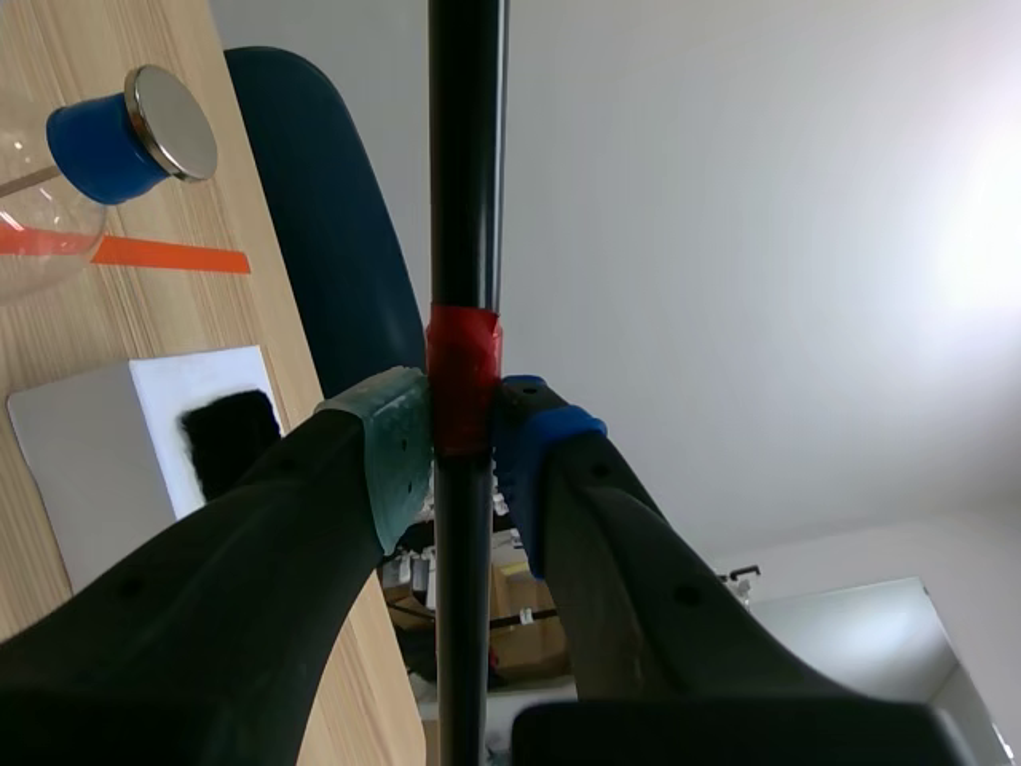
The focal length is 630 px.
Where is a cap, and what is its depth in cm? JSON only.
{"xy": [152, 126], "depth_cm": 23.8}
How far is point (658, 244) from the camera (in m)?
1.540
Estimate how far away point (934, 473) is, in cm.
235.5
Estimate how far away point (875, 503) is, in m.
2.472
